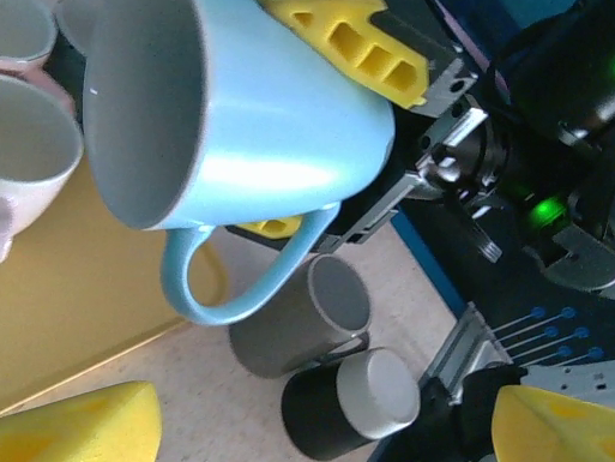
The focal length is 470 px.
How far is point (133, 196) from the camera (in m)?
0.158
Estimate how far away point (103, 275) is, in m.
0.378
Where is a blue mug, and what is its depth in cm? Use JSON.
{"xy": [259, 106], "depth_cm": 13.6}
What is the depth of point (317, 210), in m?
0.197
